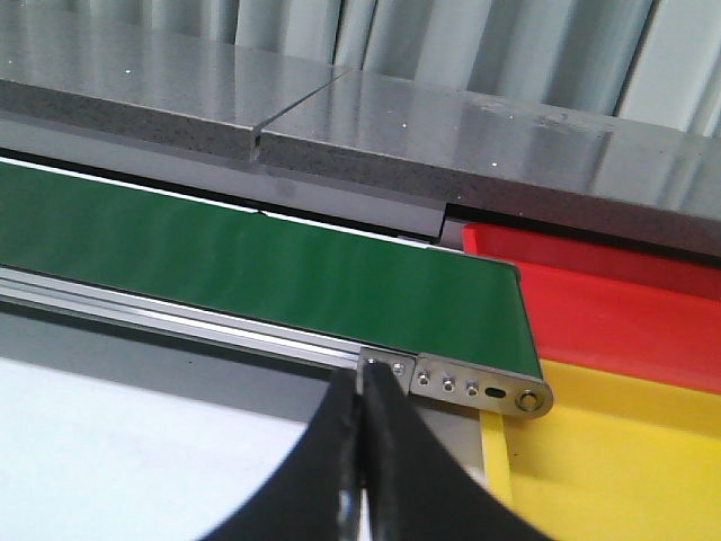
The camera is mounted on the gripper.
<question>To line the tool tip up with the yellow tray at (615, 450), do you move up or down in the image? Tell me briefly.</question>
<answer>Down, in the camera frame.</answer>
<question>From the jaws, how far left or right is the yellow tray at (615, 450)? Tell me briefly.</question>
<answer>Estimate: 0.169 meters to the right.</answer>
<question>Along the tool's pointing axis, how far past the tip is the yellow tray at (615, 450)? Tell me briefly.</question>
<answer>Around 0.210 meters forward.</answer>
